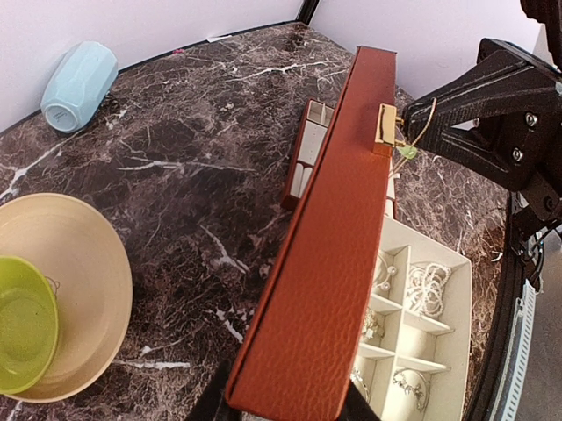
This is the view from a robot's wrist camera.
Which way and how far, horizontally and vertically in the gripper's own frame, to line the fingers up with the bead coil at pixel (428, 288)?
190 mm to the right, then 136 mm down
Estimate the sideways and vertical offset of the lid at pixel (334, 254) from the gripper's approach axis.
15 mm to the right, then 41 mm up
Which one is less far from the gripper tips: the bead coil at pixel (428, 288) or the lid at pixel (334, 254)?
The lid
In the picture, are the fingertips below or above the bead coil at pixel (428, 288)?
Below
